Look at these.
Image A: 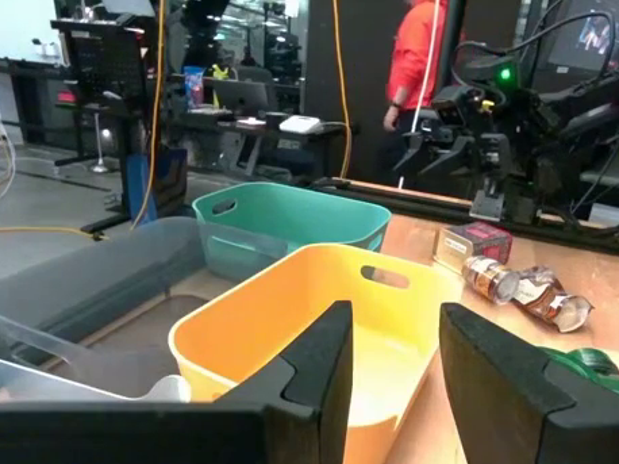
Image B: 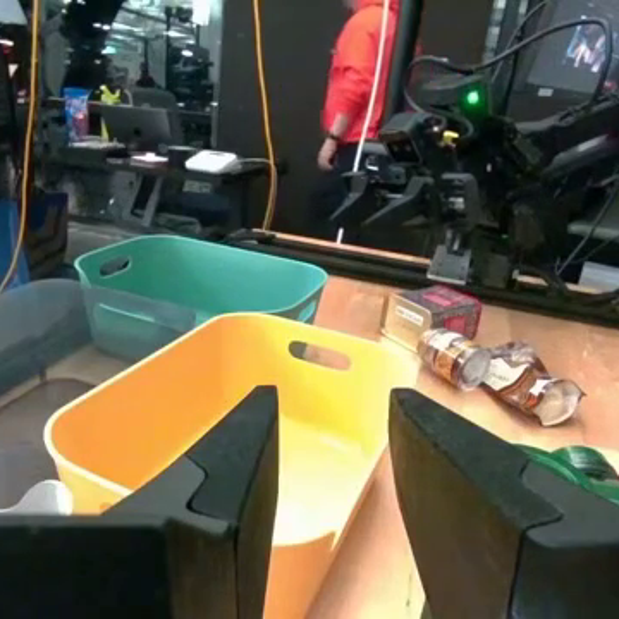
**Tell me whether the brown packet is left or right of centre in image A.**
Right.

